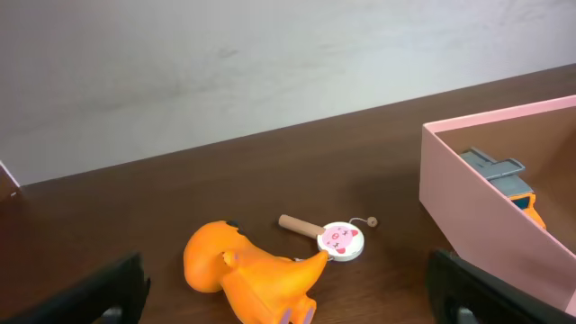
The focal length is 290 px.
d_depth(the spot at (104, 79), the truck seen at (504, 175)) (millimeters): 279
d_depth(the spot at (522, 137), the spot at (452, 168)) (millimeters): 45
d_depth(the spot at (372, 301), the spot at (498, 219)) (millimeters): 47
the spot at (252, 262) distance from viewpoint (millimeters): 247
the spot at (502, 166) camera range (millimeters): 276
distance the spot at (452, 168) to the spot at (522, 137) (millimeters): 116
